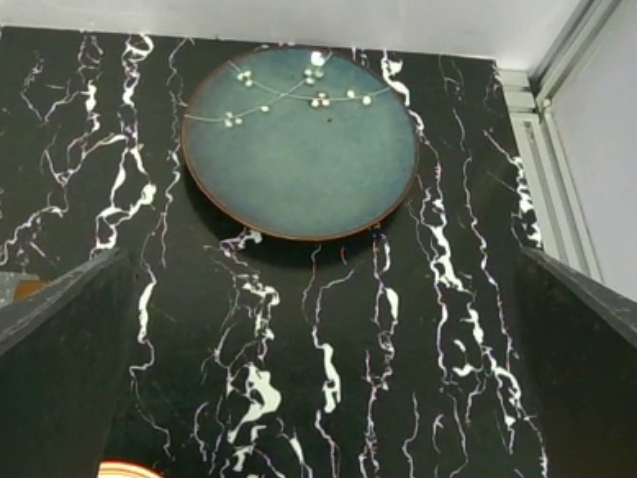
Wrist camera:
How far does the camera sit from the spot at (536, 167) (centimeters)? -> Depth: 64.3 centimeters.
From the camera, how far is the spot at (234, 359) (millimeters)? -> Close to 498 millimeters.
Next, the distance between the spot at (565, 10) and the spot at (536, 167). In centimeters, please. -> Around 16.3 centimeters.
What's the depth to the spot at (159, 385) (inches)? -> About 19.0 inches from the camera.
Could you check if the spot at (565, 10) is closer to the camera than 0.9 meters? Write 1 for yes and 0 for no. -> 1
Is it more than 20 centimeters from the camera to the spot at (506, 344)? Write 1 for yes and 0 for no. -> 1
